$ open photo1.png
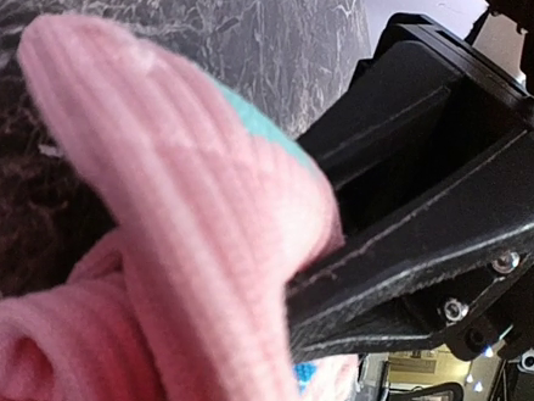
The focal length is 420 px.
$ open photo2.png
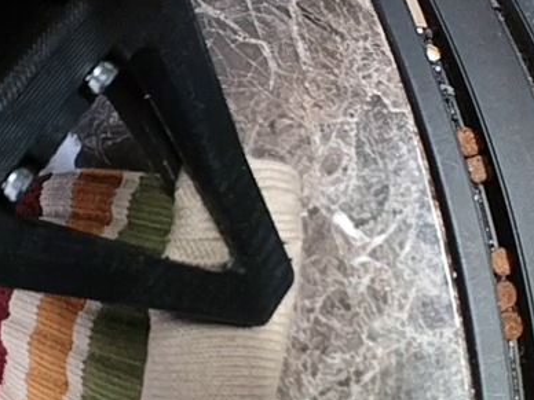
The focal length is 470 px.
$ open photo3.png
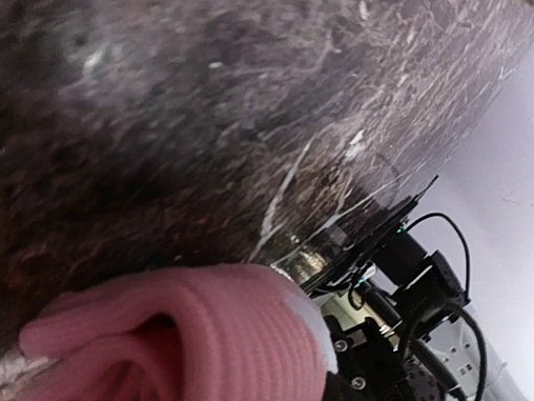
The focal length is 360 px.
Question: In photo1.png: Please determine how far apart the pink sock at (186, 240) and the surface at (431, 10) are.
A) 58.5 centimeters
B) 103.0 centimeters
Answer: A

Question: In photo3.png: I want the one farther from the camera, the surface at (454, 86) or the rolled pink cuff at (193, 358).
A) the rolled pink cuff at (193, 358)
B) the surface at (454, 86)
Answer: B

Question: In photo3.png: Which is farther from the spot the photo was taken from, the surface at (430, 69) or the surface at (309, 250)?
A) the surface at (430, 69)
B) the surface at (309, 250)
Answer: B

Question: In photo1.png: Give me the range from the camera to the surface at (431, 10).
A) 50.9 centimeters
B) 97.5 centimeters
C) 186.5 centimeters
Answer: A

